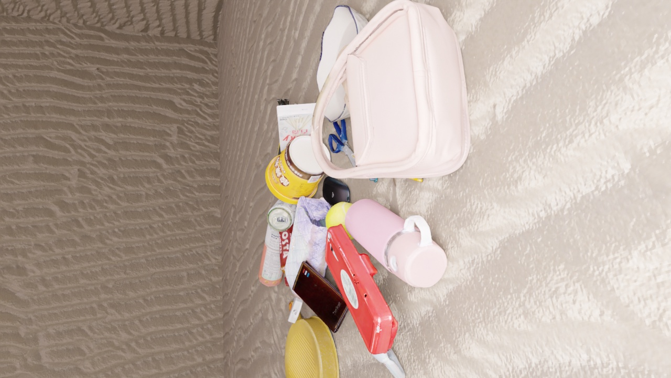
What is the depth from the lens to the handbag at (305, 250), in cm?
99.4
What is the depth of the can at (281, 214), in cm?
109.1
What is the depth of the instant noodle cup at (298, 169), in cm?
101.4
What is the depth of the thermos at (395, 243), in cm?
64.2
